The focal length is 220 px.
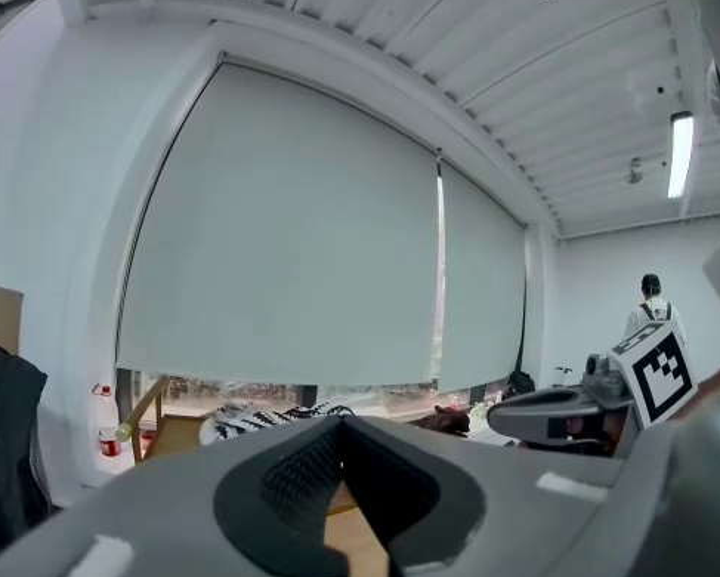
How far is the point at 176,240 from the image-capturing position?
76.3cm

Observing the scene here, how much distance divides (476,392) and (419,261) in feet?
4.665

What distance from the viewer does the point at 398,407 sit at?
1.486 meters

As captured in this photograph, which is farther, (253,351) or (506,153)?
(506,153)

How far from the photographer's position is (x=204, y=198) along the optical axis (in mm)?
835

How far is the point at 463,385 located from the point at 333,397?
1.067m

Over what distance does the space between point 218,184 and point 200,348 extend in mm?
747

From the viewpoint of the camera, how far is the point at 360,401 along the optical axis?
4.335 feet

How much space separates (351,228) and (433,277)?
0.684 metres

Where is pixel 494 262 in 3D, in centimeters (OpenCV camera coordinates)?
(130.6, -26.3, 202.6)

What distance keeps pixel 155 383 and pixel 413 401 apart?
5.235 feet

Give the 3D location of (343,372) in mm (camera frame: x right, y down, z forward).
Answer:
(-81, 433, 1102)

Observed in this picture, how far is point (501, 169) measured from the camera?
1.877m

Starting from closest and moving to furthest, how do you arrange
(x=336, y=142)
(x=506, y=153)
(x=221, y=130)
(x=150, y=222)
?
(x=150, y=222)
(x=221, y=130)
(x=336, y=142)
(x=506, y=153)

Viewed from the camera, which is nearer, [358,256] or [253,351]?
[253,351]

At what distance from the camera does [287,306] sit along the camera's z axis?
38.97 inches

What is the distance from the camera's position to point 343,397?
49.60 inches

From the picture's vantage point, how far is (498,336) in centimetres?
200.8

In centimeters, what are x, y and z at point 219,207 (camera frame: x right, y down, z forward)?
(-62.2, -37.5, 86.8)

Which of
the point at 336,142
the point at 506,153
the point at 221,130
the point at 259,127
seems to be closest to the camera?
the point at 221,130

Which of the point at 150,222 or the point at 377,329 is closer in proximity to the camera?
the point at 150,222

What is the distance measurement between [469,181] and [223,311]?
2.242m

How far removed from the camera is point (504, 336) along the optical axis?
6.887ft
